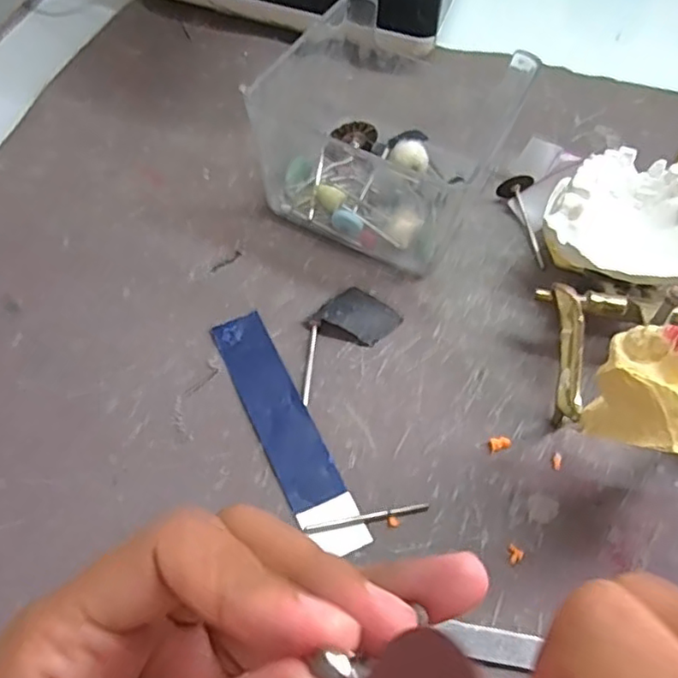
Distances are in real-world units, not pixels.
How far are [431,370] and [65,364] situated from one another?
142mm

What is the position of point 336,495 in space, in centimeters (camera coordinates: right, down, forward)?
(-0.1, 5.5, 22.5)

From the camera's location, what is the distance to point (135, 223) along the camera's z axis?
0.284 meters

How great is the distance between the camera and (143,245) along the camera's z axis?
27.7cm

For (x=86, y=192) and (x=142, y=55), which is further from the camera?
(x=142, y=55)

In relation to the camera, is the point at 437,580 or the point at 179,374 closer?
the point at 437,580

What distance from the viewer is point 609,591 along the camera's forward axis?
4.68 inches

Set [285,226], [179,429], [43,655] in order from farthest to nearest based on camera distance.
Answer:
[285,226] → [179,429] → [43,655]

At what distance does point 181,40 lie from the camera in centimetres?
35.8

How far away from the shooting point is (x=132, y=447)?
0.229 m

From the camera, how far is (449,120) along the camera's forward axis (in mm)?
326

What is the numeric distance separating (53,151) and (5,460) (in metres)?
0.158

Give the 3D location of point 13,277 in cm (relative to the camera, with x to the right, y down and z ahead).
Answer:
(-13.7, -2.6, 26.6)

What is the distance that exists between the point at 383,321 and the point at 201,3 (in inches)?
8.99

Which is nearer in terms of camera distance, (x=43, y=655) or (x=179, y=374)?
(x=43, y=655)

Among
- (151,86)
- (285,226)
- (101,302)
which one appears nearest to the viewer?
(101,302)

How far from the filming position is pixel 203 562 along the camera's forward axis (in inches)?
4.95

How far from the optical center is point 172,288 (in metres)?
0.268

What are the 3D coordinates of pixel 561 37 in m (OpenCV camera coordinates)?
(0.137, -0.186, 0.391)

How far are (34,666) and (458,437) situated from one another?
0.156 metres

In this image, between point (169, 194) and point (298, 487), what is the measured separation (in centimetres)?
15.2

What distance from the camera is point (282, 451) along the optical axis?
0.232 meters

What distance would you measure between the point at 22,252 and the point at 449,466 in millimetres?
200
